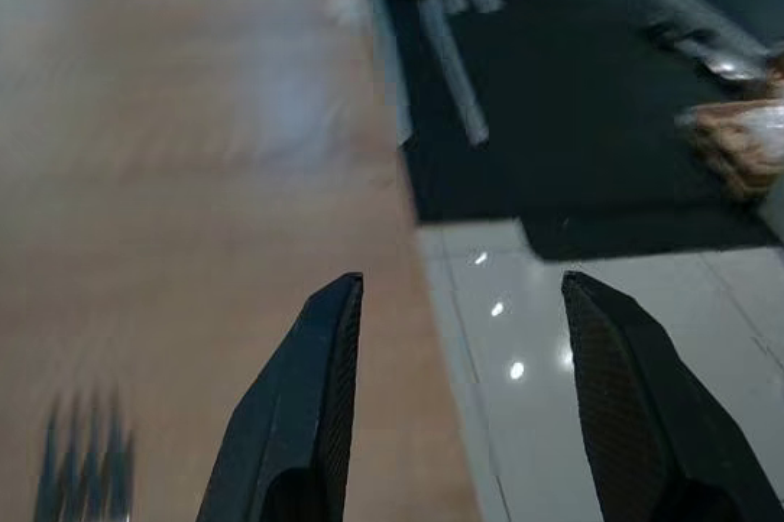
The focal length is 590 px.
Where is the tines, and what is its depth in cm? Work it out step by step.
Position in the image: (78, 512)
Edge pixels: (42, 464), (132, 464)
Size in pixels = 132 - 42 = 90 px
True size ≈ 2.4 cm
Distance = focal length * true size / size in pixels = 590 * 2.4 / 90 = 15.7 cm
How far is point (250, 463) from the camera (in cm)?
6.5
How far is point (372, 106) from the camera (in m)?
0.314
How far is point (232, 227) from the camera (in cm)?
23.6
